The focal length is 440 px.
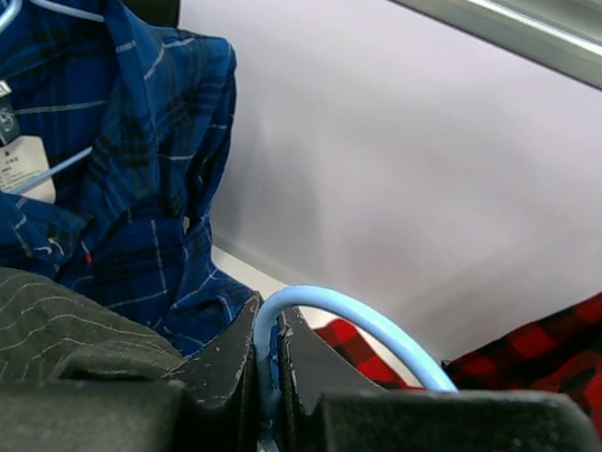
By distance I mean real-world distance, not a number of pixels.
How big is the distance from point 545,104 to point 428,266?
0.244 metres

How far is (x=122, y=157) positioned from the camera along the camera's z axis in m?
0.322

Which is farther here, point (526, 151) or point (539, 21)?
point (526, 151)

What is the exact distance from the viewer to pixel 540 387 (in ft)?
1.428

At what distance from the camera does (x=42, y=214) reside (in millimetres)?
292

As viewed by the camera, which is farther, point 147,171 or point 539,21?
point 147,171

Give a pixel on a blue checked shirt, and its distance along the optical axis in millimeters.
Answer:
(113,136), 318 millimeters

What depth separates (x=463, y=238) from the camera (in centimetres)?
55.5

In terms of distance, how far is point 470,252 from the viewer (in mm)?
563

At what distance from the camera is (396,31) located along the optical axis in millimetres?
453

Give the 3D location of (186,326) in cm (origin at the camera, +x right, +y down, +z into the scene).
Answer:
(-13.8, 12.2, 52.1)

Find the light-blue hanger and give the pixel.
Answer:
(354, 317)

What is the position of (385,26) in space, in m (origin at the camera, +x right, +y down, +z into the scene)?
(0.085, -0.202, 0.454)

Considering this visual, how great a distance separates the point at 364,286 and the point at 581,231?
28.4cm

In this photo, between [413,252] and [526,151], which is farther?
[413,252]

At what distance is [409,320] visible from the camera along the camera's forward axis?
2.166ft

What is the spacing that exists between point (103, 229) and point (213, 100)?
162mm

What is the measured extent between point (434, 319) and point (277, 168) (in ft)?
1.027

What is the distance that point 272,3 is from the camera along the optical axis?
48.4cm
